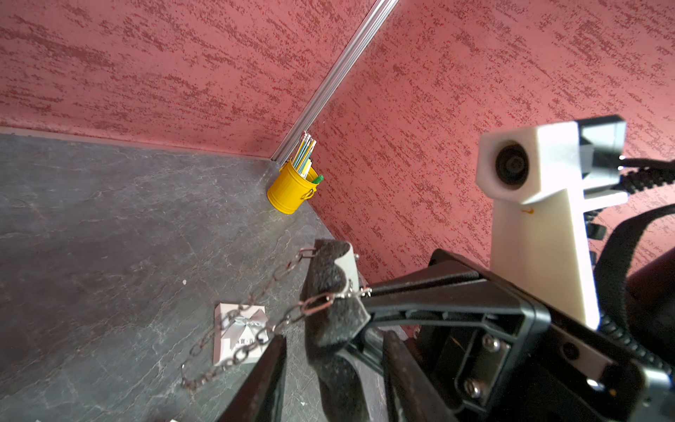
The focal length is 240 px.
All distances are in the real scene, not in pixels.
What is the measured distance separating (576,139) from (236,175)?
2.049 feet

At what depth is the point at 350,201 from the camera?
2.496 ft

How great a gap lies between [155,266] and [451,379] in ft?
1.276

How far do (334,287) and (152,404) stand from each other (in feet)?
0.991

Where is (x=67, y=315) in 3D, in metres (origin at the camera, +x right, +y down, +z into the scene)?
(-0.286, 0.106, 0.252)

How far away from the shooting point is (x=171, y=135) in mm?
522

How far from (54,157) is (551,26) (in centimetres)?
93.4

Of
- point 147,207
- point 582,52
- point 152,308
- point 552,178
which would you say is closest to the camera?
point 552,178

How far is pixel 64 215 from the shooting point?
1.009 ft

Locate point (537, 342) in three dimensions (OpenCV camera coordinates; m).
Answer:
(0.085, 0.052, 0.099)

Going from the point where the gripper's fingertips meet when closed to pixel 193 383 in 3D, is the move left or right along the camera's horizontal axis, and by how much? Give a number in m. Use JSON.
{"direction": "left", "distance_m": 0.170}

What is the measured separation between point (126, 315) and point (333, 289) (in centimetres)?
33.0

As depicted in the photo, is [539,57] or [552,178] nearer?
[552,178]

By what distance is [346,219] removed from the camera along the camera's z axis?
2.538 ft

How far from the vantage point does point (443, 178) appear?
2.071 ft

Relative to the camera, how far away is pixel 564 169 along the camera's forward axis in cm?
9.5

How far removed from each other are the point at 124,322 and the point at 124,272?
6.3 centimetres

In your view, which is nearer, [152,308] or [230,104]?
[152,308]

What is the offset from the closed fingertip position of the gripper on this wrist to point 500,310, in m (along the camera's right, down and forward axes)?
(0.069, -0.011, 0.003)

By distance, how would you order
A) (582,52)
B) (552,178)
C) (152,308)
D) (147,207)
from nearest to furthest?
(552,178) < (152,308) < (147,207) < (582,52)

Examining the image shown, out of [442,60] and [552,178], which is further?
[442,60]

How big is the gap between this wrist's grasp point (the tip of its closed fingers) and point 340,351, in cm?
0.5

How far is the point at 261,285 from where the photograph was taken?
1.467 feet

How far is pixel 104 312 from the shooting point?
0.898 ft

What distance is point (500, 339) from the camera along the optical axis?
0.099 metres

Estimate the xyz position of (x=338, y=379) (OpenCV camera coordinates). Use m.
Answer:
(0.001, 0.064, 0.095)

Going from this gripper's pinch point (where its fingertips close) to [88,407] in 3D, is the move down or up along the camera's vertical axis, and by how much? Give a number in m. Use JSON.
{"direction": "down", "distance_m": 0.124}
